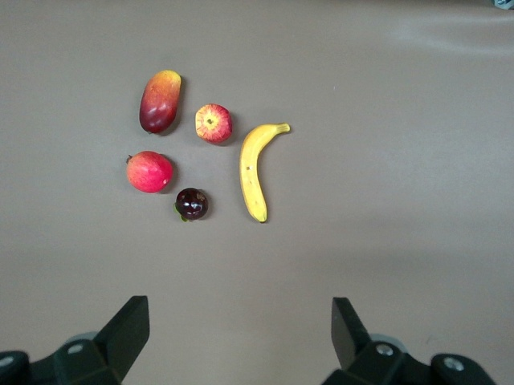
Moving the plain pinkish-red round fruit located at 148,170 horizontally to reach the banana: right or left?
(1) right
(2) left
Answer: 1
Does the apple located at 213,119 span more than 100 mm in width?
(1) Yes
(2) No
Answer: 2
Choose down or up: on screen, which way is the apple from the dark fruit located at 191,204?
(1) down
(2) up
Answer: 2
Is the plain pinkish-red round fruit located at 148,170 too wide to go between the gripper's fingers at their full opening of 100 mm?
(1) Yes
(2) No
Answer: 2
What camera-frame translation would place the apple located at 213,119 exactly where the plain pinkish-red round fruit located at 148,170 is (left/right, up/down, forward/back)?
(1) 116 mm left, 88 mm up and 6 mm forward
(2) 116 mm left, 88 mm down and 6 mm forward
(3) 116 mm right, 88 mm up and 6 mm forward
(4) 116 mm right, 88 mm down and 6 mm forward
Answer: 2
